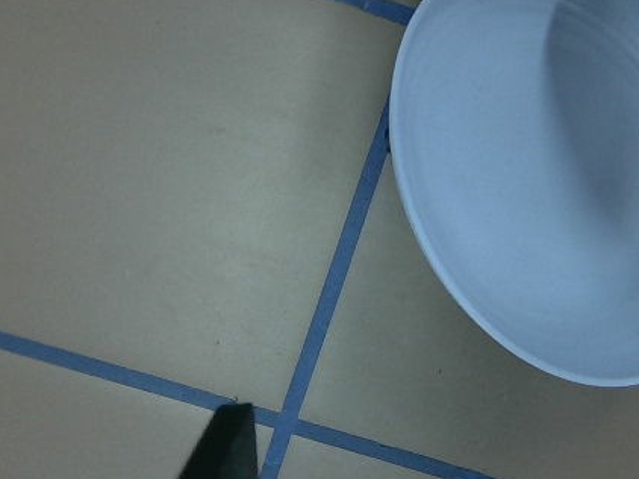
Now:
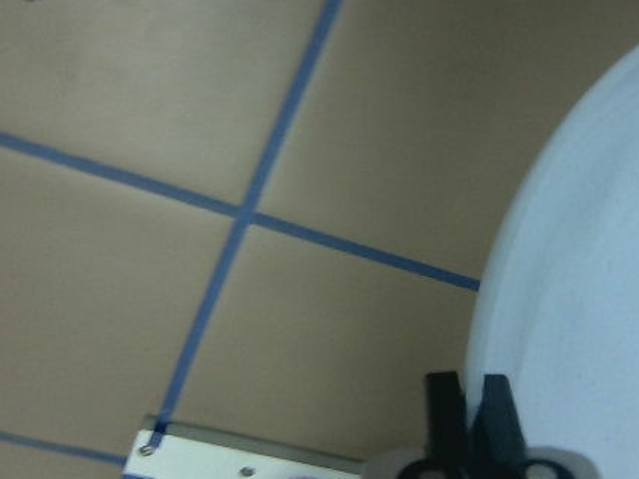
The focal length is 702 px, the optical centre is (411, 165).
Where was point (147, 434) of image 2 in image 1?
out of view
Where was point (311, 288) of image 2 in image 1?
out of view
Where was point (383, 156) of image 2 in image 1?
out of view
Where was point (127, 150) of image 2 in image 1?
[558, 470]
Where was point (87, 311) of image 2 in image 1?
out of view
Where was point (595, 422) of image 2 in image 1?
out of view
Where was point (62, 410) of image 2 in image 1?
out of view
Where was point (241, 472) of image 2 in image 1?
out of view
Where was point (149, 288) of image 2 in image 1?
out of view
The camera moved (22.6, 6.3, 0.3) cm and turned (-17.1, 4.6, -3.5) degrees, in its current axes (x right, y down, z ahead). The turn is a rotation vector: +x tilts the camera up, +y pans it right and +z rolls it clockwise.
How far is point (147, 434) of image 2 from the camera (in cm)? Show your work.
Same point in image 1: out of view, so can't triangulate
Estimated depth ≈ 52.7 cm
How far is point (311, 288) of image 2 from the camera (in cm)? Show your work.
Same point in image 1: out of view, so can't triangulate
Estimated depth ≈ 51.3 cm
